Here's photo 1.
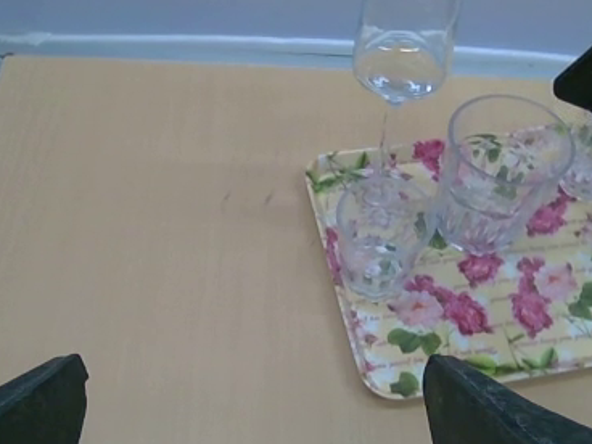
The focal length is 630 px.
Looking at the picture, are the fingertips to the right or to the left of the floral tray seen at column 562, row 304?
Left.
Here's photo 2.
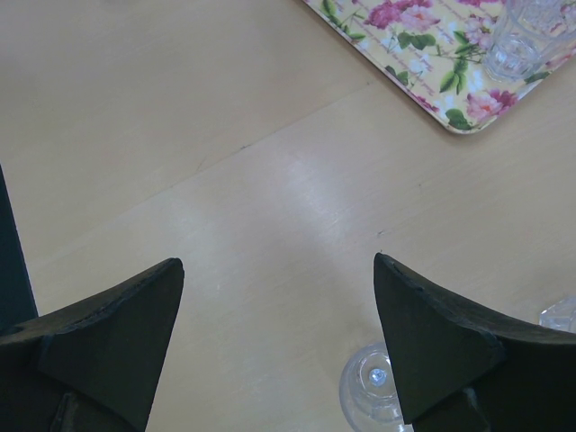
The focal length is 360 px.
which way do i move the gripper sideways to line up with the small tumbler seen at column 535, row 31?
Right.
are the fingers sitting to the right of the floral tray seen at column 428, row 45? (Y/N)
N.
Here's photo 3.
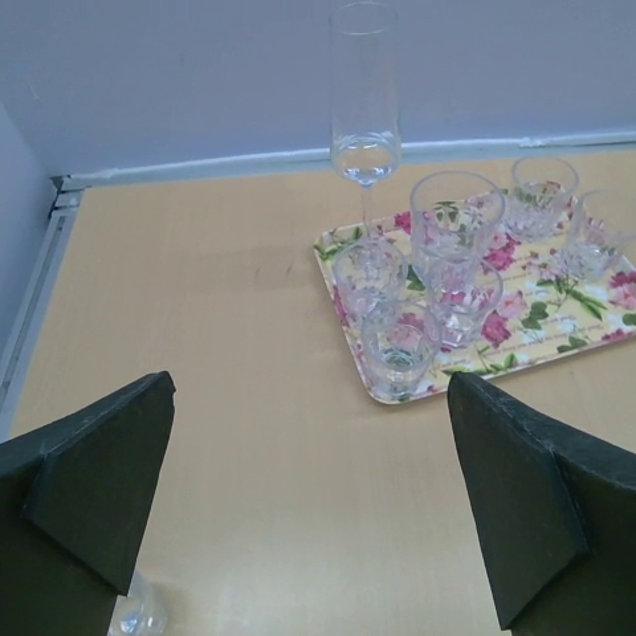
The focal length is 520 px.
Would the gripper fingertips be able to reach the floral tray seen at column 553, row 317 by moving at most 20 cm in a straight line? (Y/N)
N.
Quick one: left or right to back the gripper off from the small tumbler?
Left.
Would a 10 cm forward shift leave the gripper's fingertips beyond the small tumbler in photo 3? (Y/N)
N.
